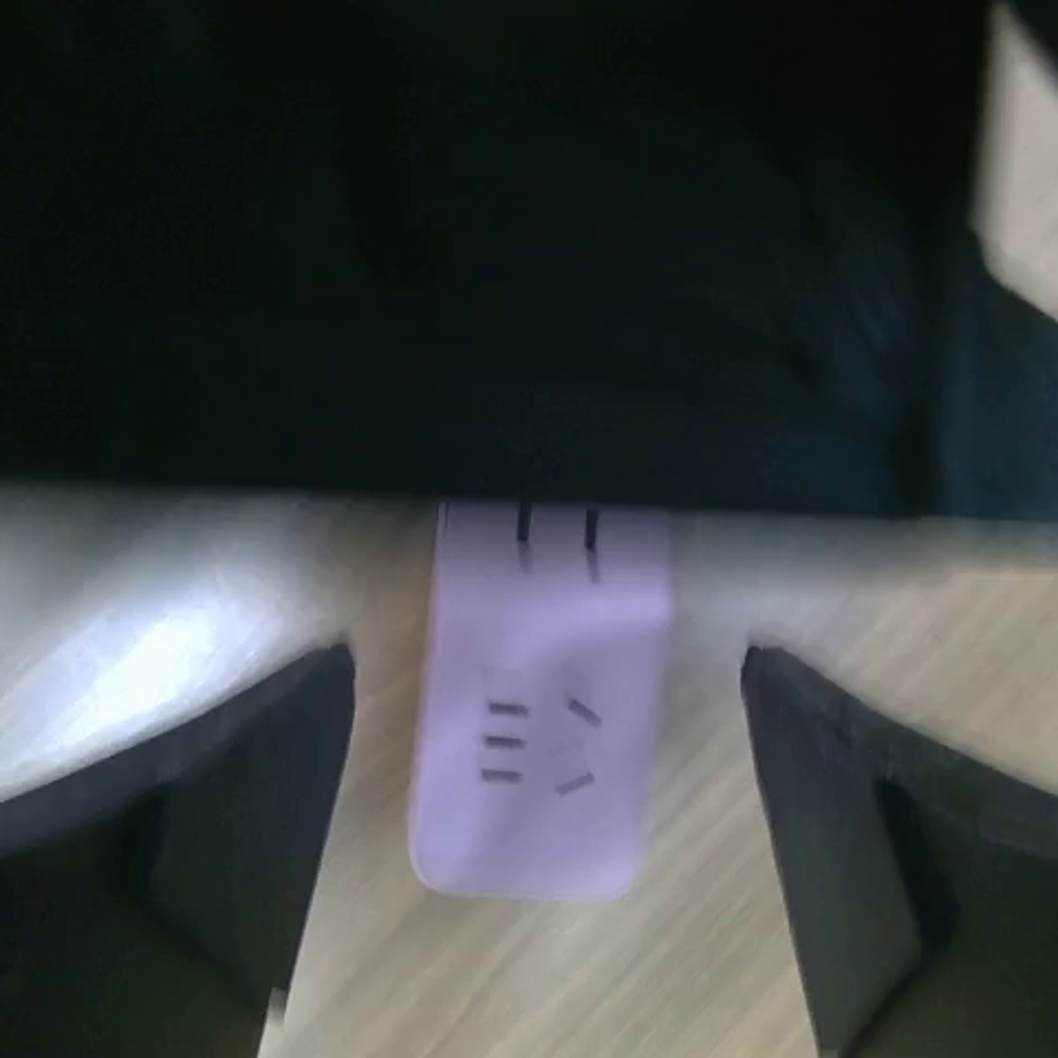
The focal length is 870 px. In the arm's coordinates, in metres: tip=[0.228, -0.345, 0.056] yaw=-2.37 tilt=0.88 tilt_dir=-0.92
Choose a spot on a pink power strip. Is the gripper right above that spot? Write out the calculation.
Pink power strip: at (549, 605)
Going straight down, the gripper lands at: (541, 625)
Error right in the image: about 0.002 m
Error up in the image: about 0.004 m
Image right, in the arm's axes = (cos(yaw), sin(yaw)) = (cos(-2.37), sin(-2.37)) = (-0.717, -0.697)
Image up, in the arm's axes = (-sin(yaw), cos(yaw)) = (0.697, -0.717)
Move = error right * image right + error up * image up = 0.002 * (-0.717, -0.697) + 0.004 * (0.697, -0.717) = (0.001, -0.004) m
New position = tip + move = (0.228, -0.345) + (0.001, -0.004) = (0.229, -0.349) m
Distance to move = sqrt(0.001^2 + (-0.004)^2) = 0.004 m
Lined up (within 0.02 m)? 0.004 < 0.02, so yes
